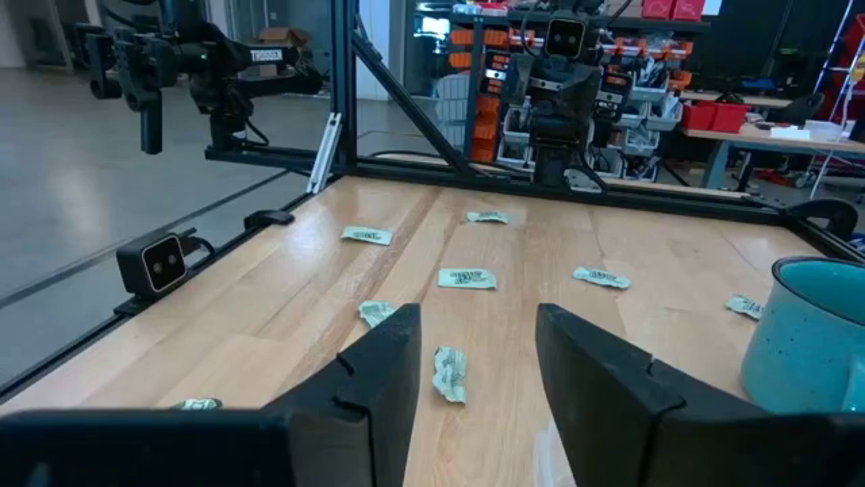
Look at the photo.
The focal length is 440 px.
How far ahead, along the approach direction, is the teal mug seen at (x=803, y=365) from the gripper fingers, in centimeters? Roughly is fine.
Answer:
14cm.
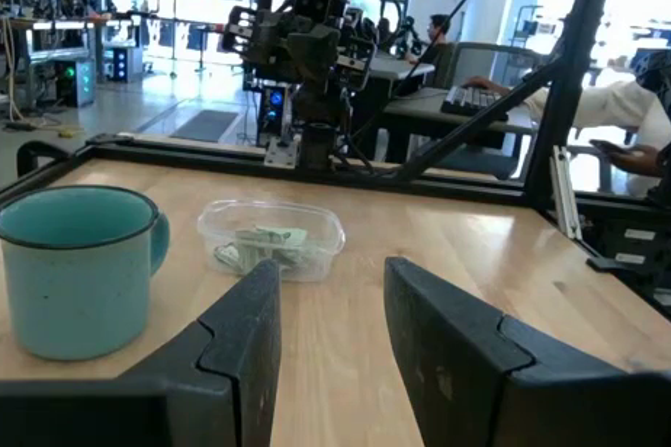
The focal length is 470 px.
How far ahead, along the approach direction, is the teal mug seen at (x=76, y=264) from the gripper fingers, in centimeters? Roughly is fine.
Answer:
17cm.
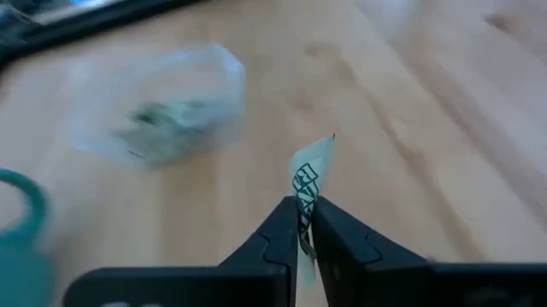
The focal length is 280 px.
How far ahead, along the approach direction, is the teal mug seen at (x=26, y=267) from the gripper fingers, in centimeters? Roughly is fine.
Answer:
5cm.
